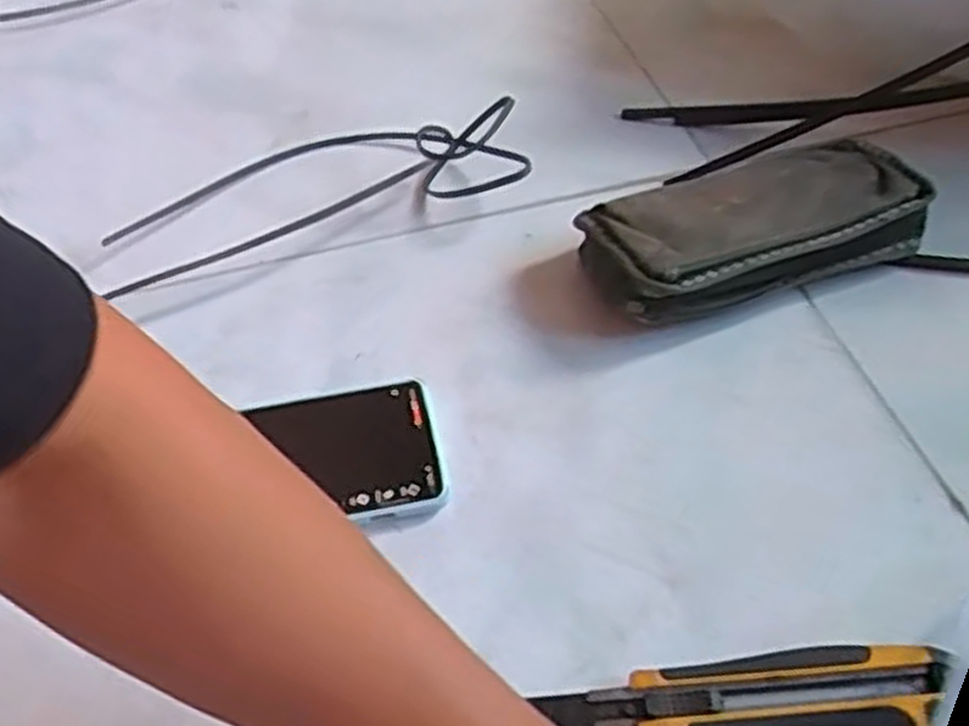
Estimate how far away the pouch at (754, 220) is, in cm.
54.8
